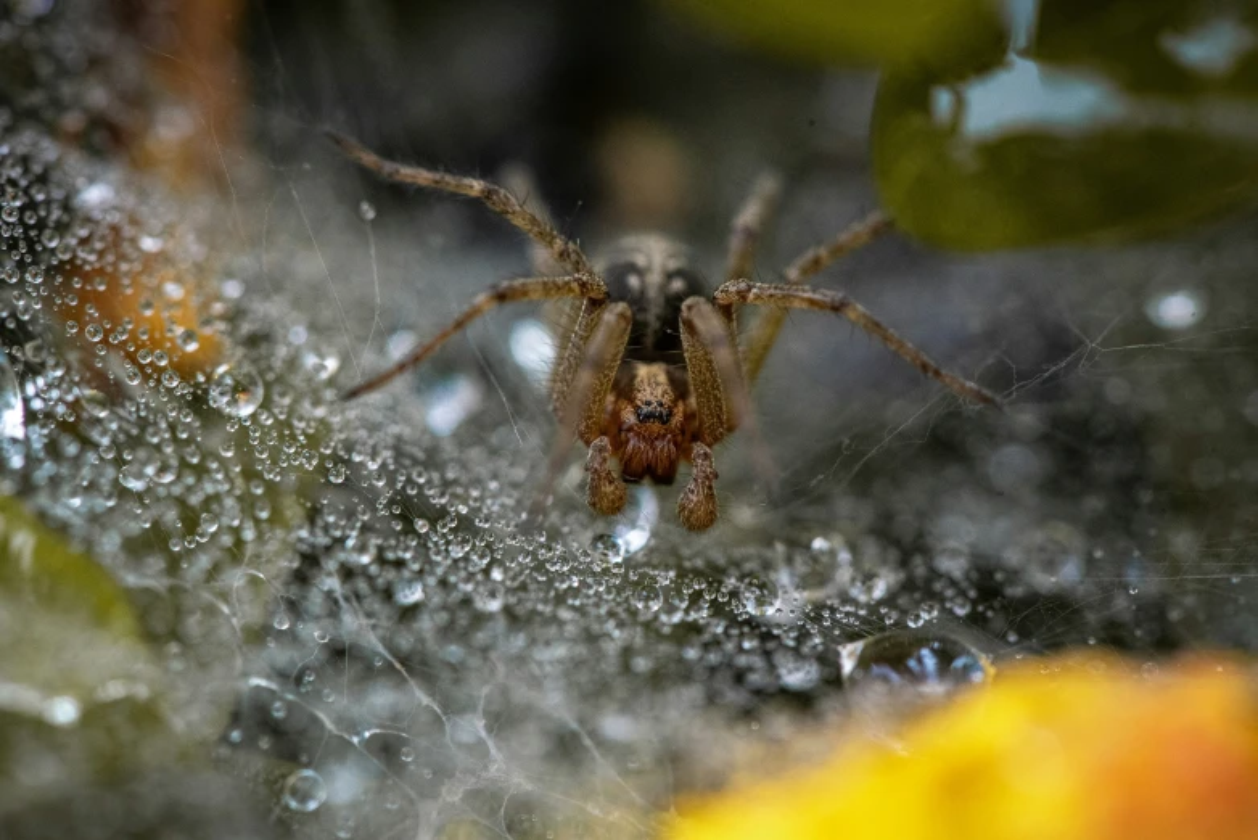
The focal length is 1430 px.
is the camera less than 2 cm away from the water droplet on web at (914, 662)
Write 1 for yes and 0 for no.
0
